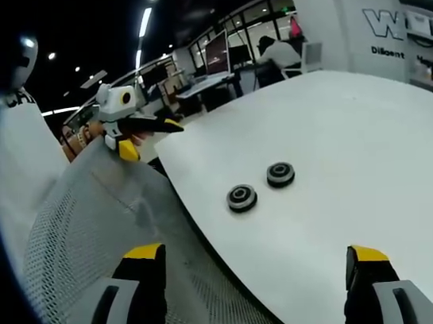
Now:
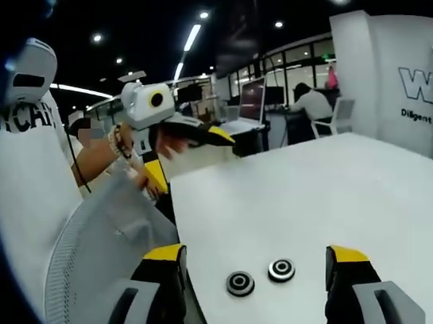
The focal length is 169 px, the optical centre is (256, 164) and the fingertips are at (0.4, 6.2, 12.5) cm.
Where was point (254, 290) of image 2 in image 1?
[257, 201]
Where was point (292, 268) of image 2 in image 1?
[291, 169]
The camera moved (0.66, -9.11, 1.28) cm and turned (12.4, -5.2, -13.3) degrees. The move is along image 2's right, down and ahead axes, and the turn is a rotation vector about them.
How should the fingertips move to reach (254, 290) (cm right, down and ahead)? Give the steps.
In image 1: (257, 201)
Lens distortion: too large to triangulate
Depth by eye ≈ 20.9 cm
Right of the camera ≈ -0.3 cm
Down from the camera ≈ 19.8 cm
From the fingertips = (right, down, depth) − fingertips = (-0.3, 19.8, 20.9) − (0.4, 6.2, 12.5) = (-0.7, 13.6, 8.4) cm
If I closed now, would that point be between the fingertips? no
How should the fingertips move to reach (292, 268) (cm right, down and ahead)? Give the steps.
In image 1: (291, 169)
Lens distortion: too large to triangulate
Depth by eye ≈ 22.6 cm
Right of the camera ≈ 5.7 cm
Down from the camera ≈ 16.5 cm
From the fingertips = (right, down, depth) − fingertips = (5.7, 16.5, 22.6) − (0.4, 6.2, 12.5) = (5.3, 10.3, 10.1) cm
If I closed now, would that point be between the fingertips? no
